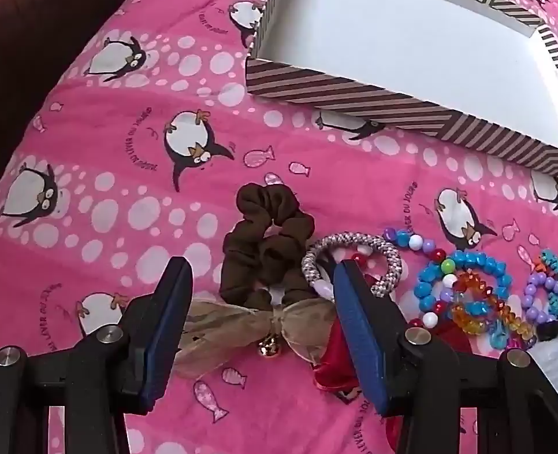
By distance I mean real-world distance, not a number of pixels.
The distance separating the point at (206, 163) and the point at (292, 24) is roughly 0.16 m.
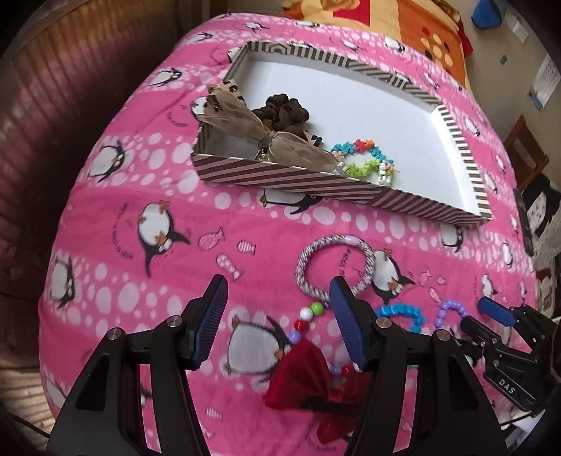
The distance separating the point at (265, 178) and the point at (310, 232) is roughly 0.05 m.
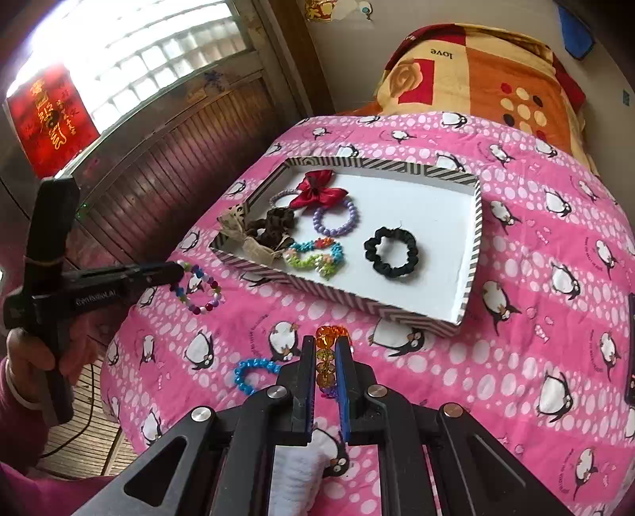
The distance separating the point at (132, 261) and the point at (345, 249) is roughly 0.49 m.
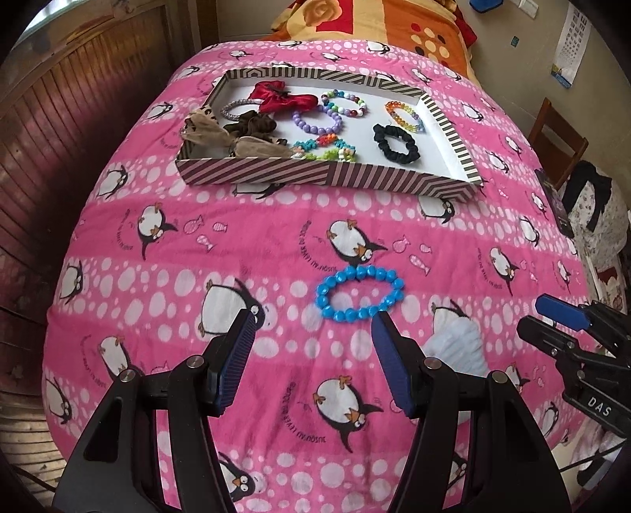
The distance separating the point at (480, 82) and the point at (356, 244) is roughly 0.96 m.
